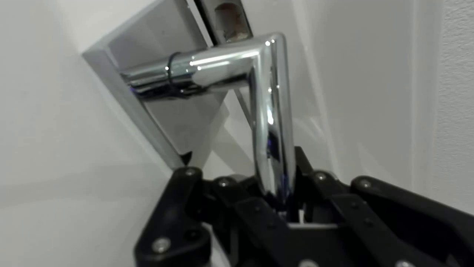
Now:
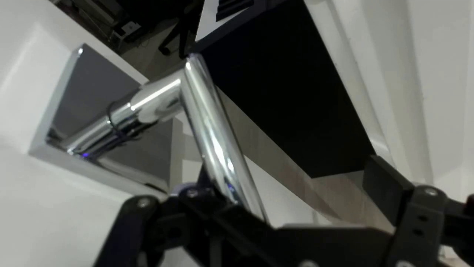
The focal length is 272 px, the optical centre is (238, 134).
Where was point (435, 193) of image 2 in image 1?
on the gripper
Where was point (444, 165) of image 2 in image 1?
hidden
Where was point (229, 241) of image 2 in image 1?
on the gripper
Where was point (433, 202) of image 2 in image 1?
on the gripper
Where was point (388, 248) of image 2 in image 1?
on the gripper
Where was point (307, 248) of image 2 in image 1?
on the gripper
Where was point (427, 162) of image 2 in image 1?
hidden
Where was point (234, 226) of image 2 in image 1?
on the gripper
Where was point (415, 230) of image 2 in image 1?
on the gripper
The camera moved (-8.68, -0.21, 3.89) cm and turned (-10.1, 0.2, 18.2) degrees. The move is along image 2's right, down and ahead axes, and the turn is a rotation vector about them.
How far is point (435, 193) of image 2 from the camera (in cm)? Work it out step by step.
Match in image 1: it moves with the camera, so can't triangulate
Estimated depth: about 11.3 cm
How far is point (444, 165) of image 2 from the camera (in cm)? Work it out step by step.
Match in image 1: hidden, so can't triangulate
Estimated depth: about 30.4 cm
